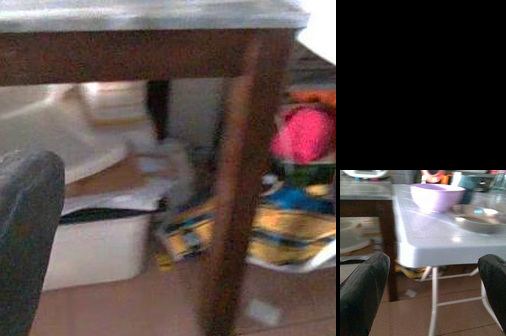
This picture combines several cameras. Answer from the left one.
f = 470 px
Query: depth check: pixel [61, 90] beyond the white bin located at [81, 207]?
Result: Yes
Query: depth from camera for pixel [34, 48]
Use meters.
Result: Maybe 0.558 meters.
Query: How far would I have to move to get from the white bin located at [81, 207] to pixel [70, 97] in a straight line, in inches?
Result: About 14.8 inches apart.
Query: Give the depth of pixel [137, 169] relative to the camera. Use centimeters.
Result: Somewhere near 108.2 centimeters.
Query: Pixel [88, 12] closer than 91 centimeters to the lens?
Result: Yes
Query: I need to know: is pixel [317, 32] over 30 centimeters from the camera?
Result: Yes
